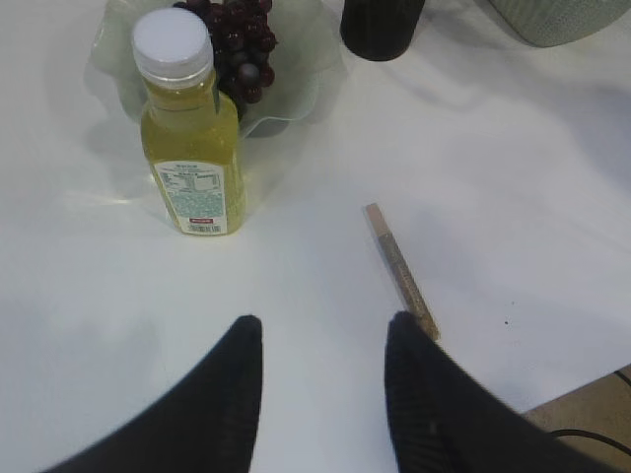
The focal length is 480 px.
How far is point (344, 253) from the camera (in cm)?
42.8
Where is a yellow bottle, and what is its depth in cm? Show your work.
Position in the image: (189, 125)
Endpoints: (141, 126), (236, 117)
Apparent size = sqrt((236 - 141)**2 + (126 - 117)**2) = 95 px
Real size ~ 5.9 cm
Distance = focal length * real size / apparent size = 480 * 5.9 / 95 = 29.8 cm
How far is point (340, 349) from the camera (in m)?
0.394
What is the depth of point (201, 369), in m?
0.091
